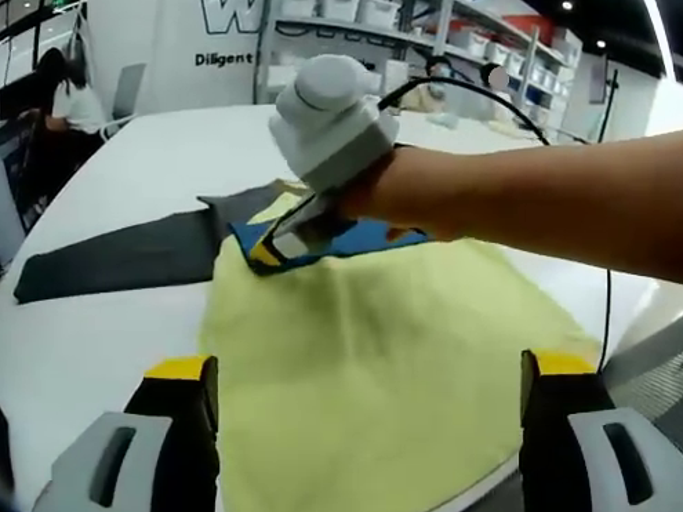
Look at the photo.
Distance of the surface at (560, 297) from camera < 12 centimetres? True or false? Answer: False
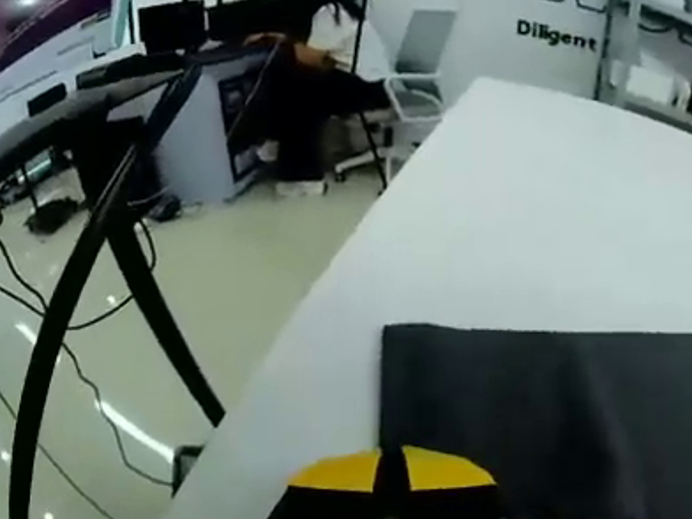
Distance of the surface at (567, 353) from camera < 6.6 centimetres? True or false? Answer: False
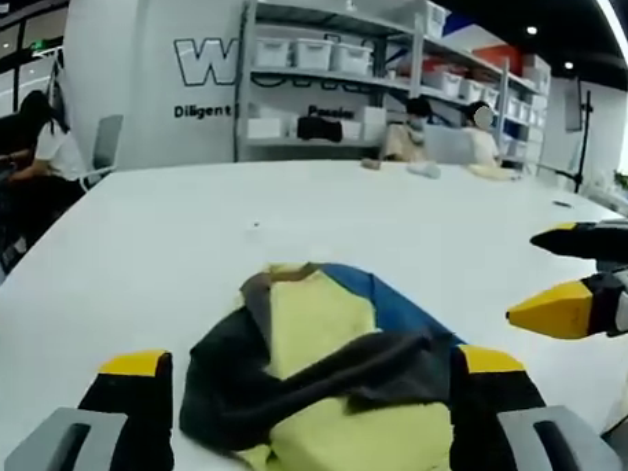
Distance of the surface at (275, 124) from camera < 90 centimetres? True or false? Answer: False
